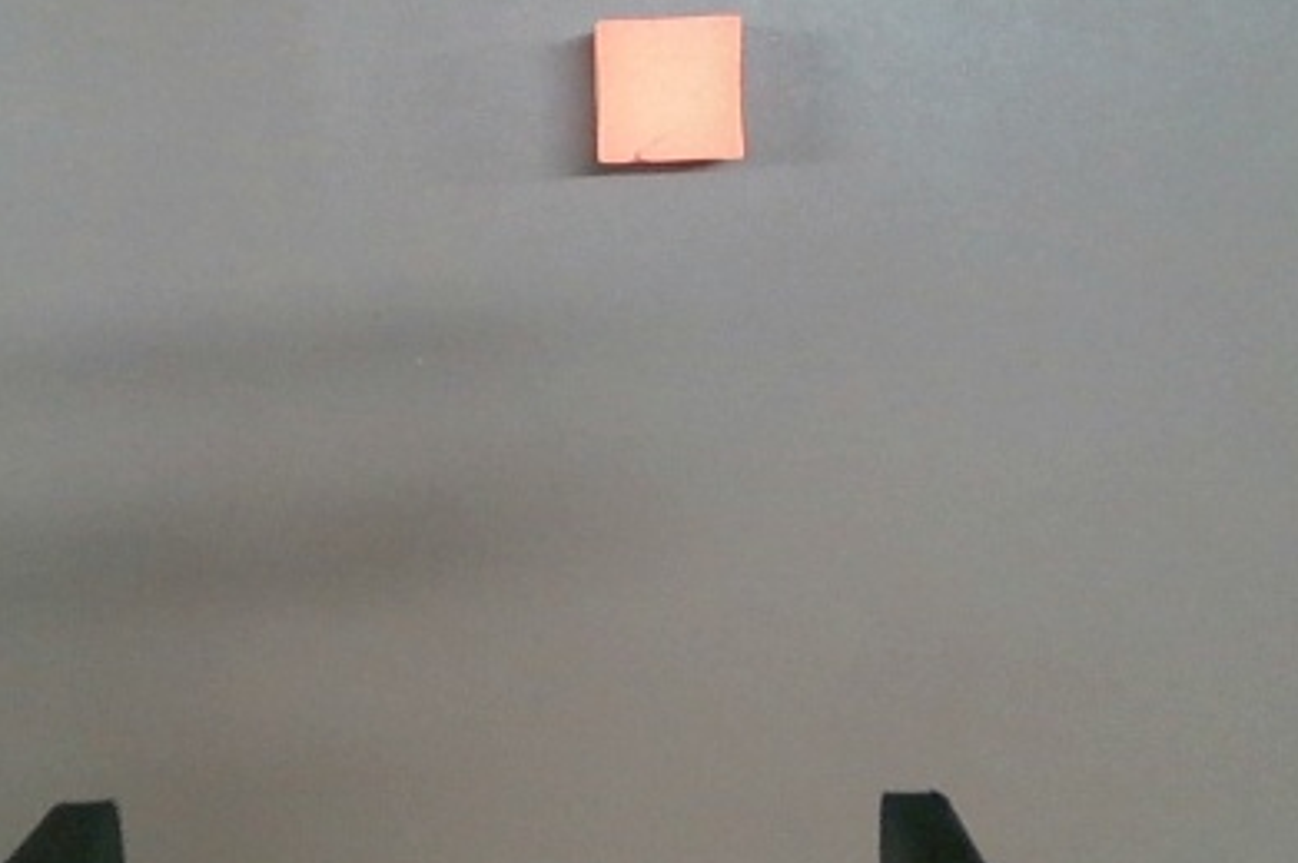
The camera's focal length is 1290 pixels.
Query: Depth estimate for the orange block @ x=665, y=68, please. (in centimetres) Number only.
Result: 54.0
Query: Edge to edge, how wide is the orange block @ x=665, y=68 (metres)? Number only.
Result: 0.060
